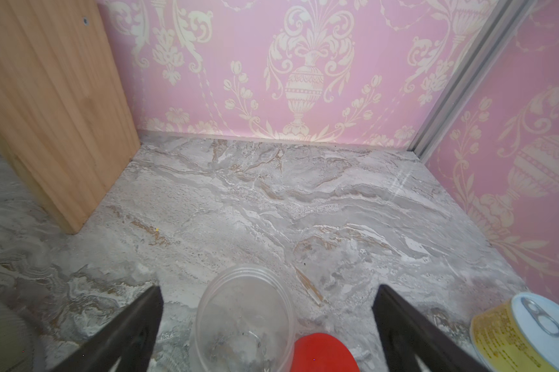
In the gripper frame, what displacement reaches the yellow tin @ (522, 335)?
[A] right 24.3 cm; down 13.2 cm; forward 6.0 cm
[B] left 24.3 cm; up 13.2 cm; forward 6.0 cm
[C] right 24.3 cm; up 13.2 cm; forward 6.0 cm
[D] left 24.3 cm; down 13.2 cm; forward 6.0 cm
A
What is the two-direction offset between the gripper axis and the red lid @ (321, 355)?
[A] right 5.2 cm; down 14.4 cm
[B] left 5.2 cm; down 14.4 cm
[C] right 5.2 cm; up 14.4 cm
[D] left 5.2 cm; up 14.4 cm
A
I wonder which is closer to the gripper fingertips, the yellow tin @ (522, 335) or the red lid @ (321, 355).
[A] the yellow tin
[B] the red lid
B
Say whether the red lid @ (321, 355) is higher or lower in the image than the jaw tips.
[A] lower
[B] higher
A
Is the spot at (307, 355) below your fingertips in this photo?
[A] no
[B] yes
B
